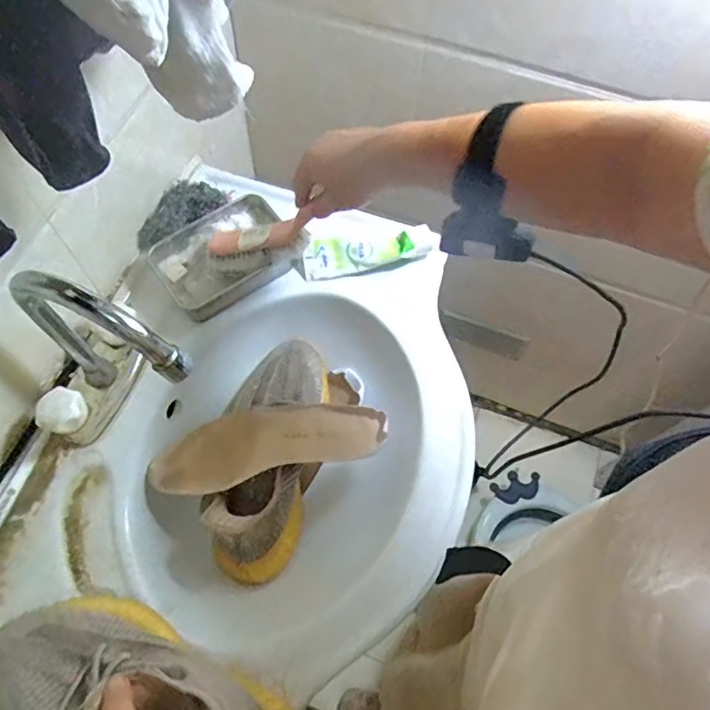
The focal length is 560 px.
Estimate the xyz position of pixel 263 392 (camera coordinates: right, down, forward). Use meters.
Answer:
(-0.105, 0.043, 0.643)

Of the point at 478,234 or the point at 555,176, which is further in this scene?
the point at 478,234

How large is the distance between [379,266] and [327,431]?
0.20 meters

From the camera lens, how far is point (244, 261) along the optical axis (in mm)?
616

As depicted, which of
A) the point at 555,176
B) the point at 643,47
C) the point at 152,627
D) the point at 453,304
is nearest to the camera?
the point at 555,176

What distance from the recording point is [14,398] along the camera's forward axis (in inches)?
20.70

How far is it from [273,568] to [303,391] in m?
0.18

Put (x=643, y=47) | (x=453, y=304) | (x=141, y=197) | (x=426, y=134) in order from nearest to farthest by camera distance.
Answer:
(x=426, y=134) → (x=643, y=47) → (x=141, y=197) → (x=453, y=304)

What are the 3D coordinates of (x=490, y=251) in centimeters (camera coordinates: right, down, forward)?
(10.4, -8.0, 43.0)

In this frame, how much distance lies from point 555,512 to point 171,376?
99.6 cm

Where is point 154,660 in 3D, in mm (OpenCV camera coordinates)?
(-154, 234, 429)

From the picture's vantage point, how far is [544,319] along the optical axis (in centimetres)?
101.2

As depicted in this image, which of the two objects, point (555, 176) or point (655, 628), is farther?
point (555, 176)

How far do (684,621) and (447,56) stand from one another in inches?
23.71

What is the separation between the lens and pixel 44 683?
432 millimetres

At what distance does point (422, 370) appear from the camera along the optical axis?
1.927 feet

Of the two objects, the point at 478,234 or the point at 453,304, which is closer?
the point at 478,234

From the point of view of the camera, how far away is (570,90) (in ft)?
1.96

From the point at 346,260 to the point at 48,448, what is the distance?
36.5 centimetres

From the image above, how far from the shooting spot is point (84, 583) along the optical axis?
19.91 inches

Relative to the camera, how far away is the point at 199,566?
22.51 inches

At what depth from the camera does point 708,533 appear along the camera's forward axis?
206 millimetres

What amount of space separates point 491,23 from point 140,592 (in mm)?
649
